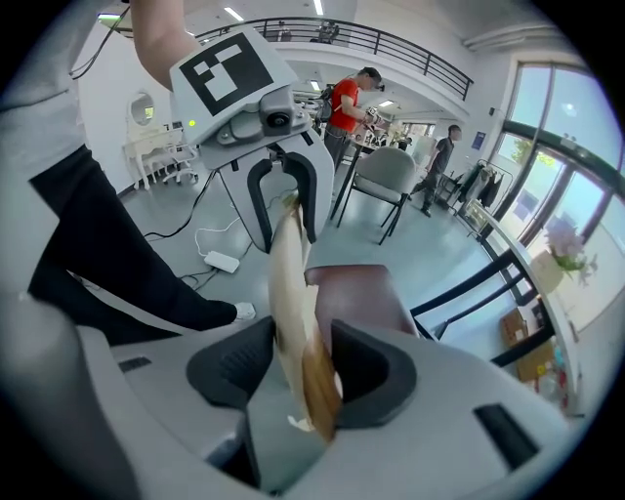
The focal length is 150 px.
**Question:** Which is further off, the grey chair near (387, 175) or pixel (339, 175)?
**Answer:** Pixel (339, 175) is further.

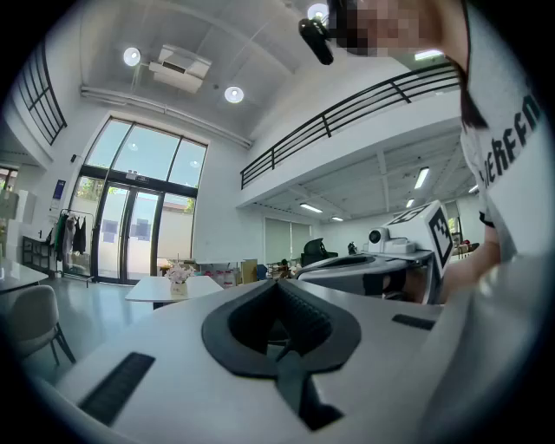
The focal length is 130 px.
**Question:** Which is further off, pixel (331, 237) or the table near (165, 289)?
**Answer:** Pixel (331, 237) is further.

